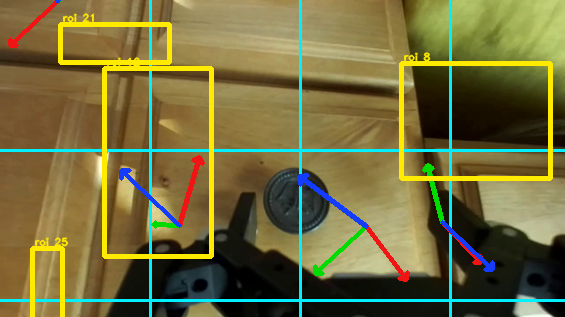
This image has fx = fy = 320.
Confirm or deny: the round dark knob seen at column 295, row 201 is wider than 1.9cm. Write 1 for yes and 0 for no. 1
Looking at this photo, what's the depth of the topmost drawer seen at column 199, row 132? ~17.1cm
